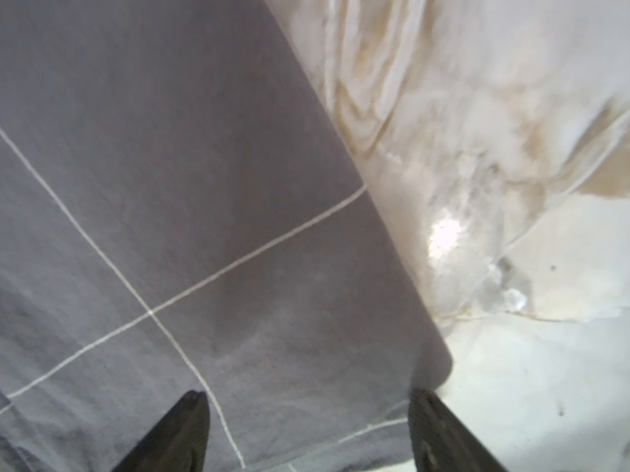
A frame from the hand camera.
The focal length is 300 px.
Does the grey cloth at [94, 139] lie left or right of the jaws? The grey cloth at [94, 139]? left.
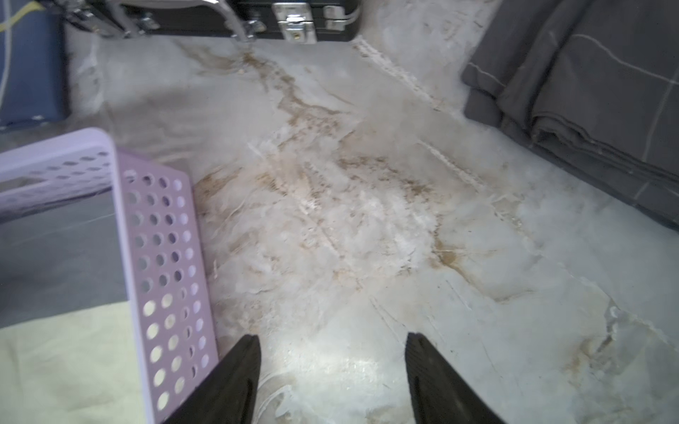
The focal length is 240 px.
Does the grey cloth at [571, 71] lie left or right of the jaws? The grey cloth at [571, 71]? right.
